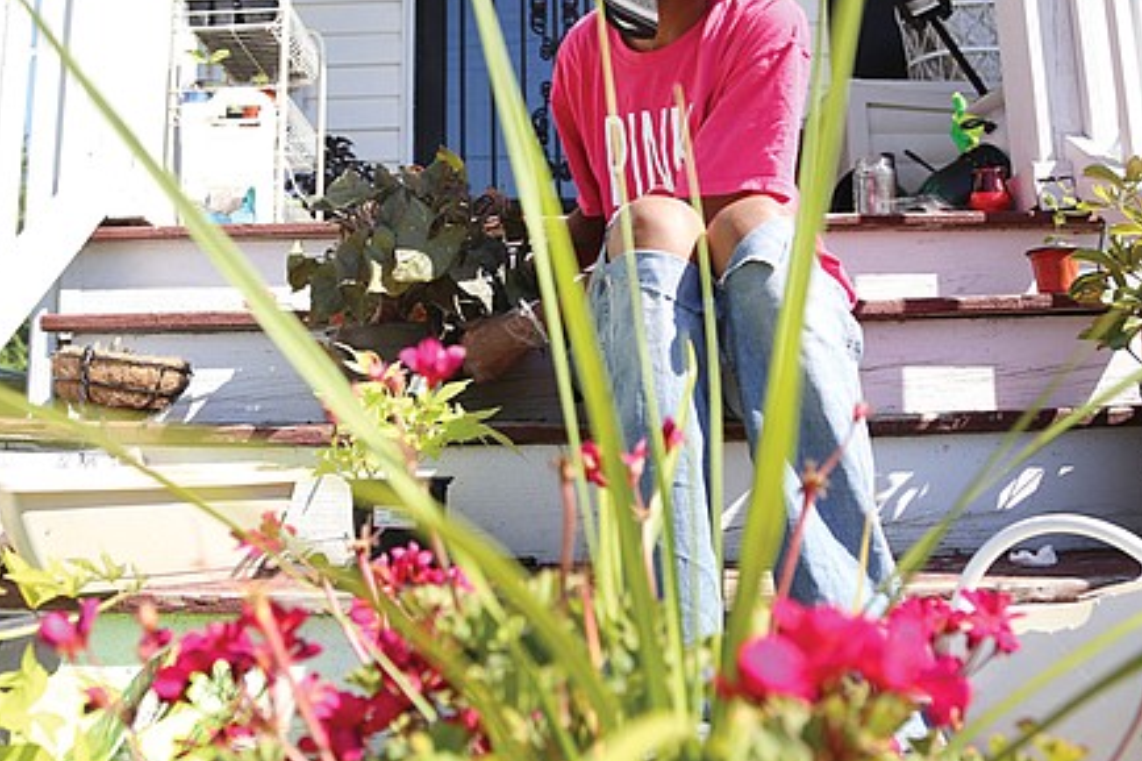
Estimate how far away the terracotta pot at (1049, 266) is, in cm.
190.6
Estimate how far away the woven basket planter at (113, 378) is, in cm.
176.0
